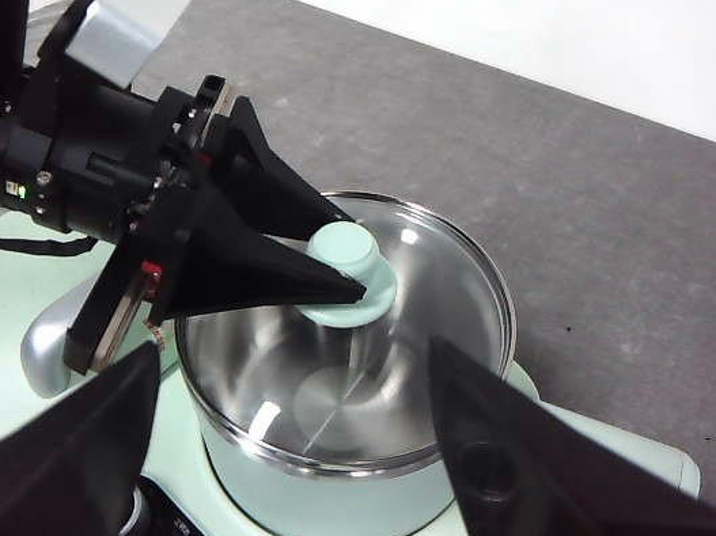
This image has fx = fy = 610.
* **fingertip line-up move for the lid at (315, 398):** Right by 1.1 cm, down by 12.3 cm
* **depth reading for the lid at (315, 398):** 30.3 cm
